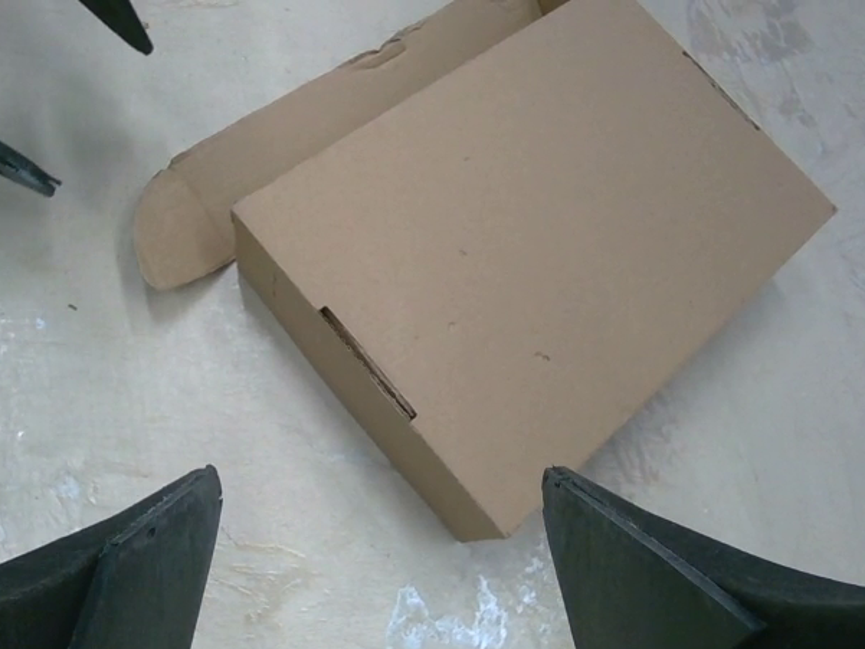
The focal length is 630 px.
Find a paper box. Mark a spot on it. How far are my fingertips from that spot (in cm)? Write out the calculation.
Where the fingertips would meet: pixel (382, 465), depth ≈ 14.8 cm
Paper box: pixel (531, 259), depth ≈ 28.6 cm
Forward = object depth − fingertip depth = 28.6 − 14.8 = 13.8 cm
Right of the fingertips ≈ 6.6 cm
Down from the fingertips ≈ -6.9 cm
Total distance = √(forward² + right² + down²) = √(13.8² + 6.6² + (-6.9)²) = 16.8 cm
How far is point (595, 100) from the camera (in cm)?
32.1
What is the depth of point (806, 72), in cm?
44.5
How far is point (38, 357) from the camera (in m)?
0.30
